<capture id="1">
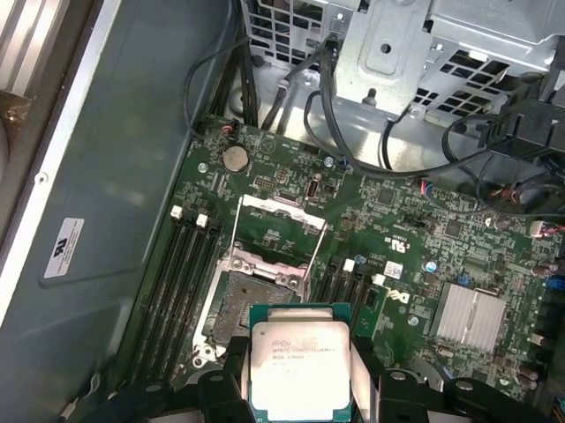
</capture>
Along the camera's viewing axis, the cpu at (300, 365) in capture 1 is 151 mm out.
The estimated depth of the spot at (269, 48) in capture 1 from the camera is 279 mm.
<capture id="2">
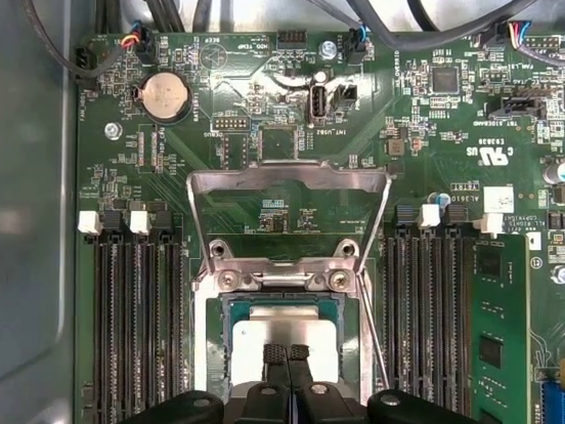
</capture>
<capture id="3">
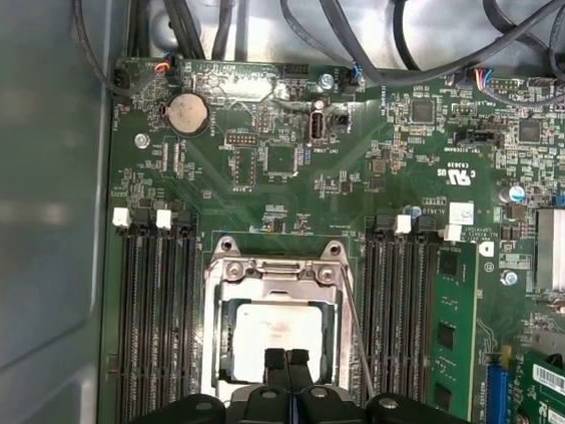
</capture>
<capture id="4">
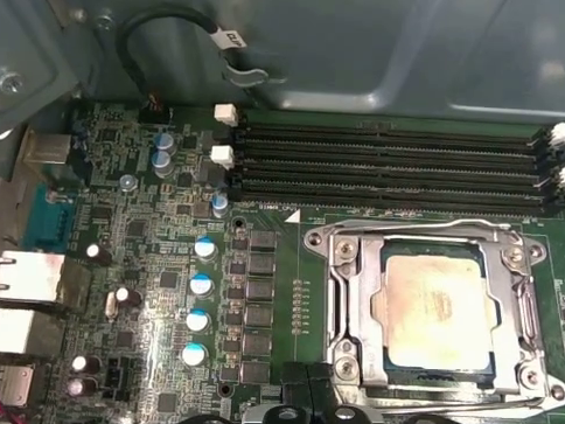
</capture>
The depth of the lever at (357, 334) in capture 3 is 205 mm.
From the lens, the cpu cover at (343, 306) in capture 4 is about 182 mm away.
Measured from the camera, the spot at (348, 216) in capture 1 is 277 mm away.
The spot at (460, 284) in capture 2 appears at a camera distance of 174 mm.
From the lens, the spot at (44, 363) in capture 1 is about 186 mm away.
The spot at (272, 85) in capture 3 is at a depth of 208 mm.
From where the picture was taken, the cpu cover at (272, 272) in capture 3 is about 200 mm away.
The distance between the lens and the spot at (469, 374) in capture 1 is 268 mm.
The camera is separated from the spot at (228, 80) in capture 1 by 301 mm.
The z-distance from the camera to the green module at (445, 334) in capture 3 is 191 mm.
